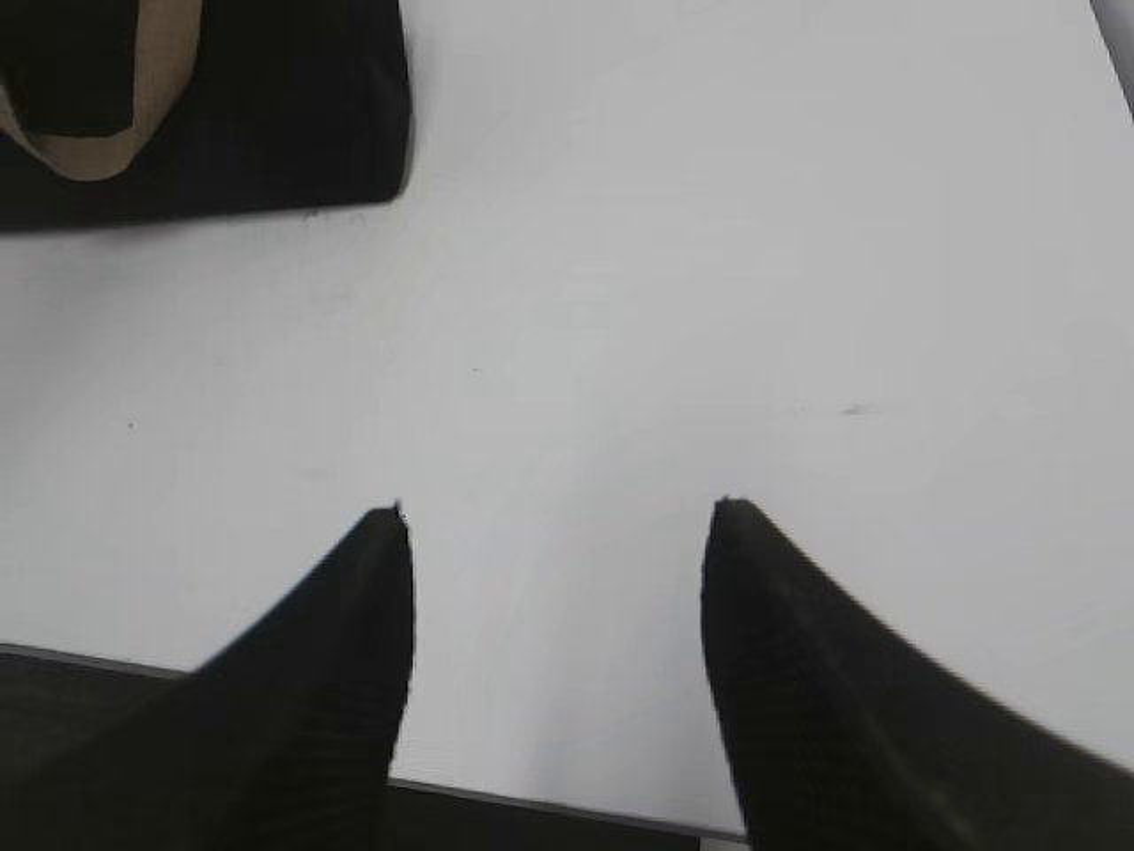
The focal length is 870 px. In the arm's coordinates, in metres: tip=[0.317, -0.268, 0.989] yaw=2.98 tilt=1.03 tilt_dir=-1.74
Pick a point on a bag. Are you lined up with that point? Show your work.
Bag: pixel (93, 70)
Where the gripper would land if it went straight down: (551, 823)
Error right in the picture ≈ -0.198 m
Error up in the picture ≈ 0.290 m
Picture right, in the arm's axes = (cos(yaw), sin(yaw)) = (cos(2.98), sin(2.98)) = (-0.987, 0.161)
Picture up, in the arm's axes = (-sin(yaw), cos(yaw)) = (-0.161, -0.987)
Move = error right × picture right + error up × picture up = -0.198 × (-0.987, 0.161) + 0.290 × (-0.161, -0.987) = (0.149, -0.318) m
New position = tip + move = (0.317, -0.268) + (0.149, -0.318) = (0.466, -0.586) m
Distance to move = √(0.149² + (-0.318)²) = 0.351 m
Lined up (within 0.02 m)? 0.351 ≥ 0.02, so no
